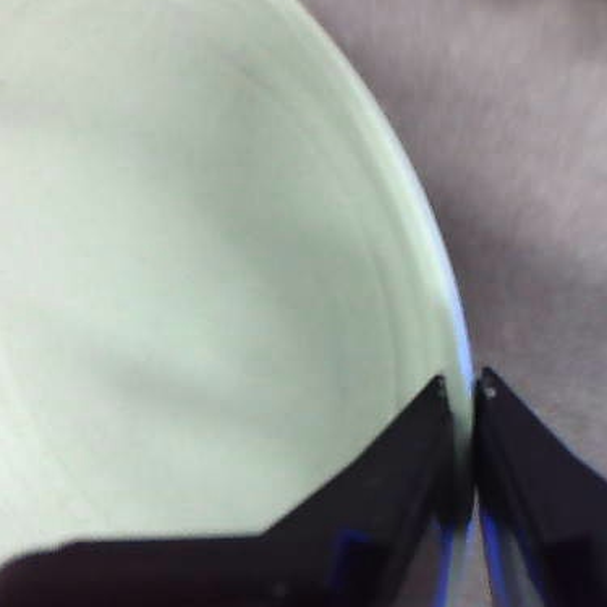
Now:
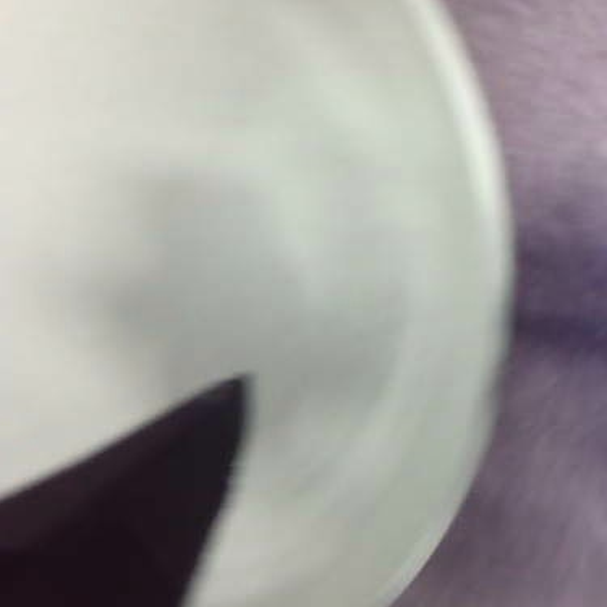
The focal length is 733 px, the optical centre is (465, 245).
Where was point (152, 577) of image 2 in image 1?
on the gripper
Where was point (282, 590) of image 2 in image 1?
on the gripper
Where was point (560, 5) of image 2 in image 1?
out of view
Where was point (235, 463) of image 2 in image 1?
on the gripper
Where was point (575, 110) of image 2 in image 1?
out of view
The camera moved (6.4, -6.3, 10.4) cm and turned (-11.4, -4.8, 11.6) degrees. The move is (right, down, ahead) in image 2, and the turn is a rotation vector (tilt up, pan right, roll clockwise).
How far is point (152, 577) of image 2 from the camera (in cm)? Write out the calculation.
Match in image 1: it moves with the camera, so can't triangulate
Depth ≈ 6.0 cm
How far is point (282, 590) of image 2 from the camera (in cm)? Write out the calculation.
Match in image 1: it moves with the camera, so can't triangulate
Depth ≈ 8.9 cm
